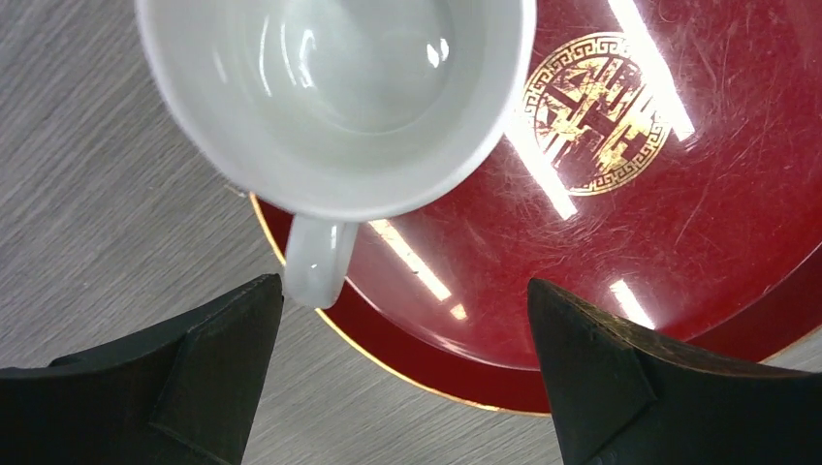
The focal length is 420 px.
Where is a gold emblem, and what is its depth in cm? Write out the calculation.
Location: (600, 126)
Edge pixels: (560, 48), (628, 181)
Apparent size = √((628 − 560)² + (181 − 48)²) = 149 px
True size ≈ 7.0 cm
Distance from the camera = focal length × true size / apparent size = 420 × 7.0 / 149 = 19.7 cm
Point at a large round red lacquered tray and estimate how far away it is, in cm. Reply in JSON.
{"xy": [641, 198], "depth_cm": 20.0}
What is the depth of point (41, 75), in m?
0.179
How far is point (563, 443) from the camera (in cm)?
11.6
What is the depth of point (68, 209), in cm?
20.3
